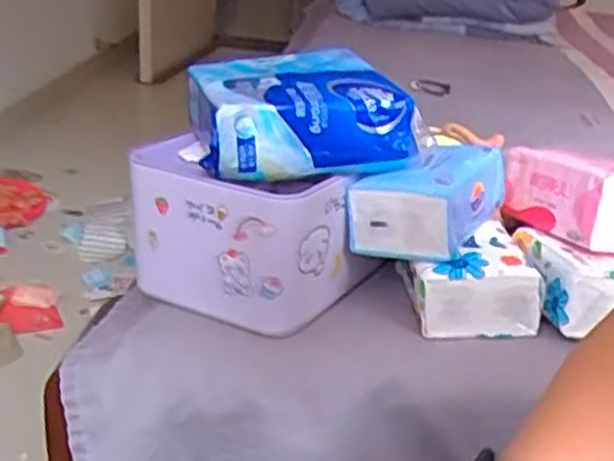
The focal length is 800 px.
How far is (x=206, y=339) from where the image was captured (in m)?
0.634

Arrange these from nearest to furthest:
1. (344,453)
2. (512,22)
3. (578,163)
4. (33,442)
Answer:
(344,453), (578,163), (33,442), (512,22)

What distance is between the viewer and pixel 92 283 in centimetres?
174.5

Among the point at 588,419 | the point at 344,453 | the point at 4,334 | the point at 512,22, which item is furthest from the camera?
the point at 512,22

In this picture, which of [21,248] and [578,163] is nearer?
[578,163]

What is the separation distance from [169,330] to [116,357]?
4.8 centimetres

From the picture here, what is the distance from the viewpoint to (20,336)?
1527 mm

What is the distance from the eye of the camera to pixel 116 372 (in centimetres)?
63.8

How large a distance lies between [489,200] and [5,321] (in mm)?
1159

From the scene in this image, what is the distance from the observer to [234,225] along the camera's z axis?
23.64 inches

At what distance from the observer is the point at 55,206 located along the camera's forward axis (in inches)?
79.74

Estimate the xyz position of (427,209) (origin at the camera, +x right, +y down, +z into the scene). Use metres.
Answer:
(0.091, -0.016, 0.600)

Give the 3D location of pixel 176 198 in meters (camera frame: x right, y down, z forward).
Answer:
(-0.099, -0.024, 0.614)

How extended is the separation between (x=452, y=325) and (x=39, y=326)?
45.43 inches

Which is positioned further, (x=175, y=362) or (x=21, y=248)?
(x=21, y=248)

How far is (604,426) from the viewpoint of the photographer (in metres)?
0.330

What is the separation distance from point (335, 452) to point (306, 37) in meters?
1.310

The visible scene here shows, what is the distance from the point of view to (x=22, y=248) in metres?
1.814

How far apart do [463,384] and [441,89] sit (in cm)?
83.9

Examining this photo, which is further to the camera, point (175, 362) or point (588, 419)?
point (175, 362)

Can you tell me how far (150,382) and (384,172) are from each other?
244 mm

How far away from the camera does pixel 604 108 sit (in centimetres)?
134.9

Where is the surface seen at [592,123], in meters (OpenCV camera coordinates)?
(0.468, -0.176, 1.299)
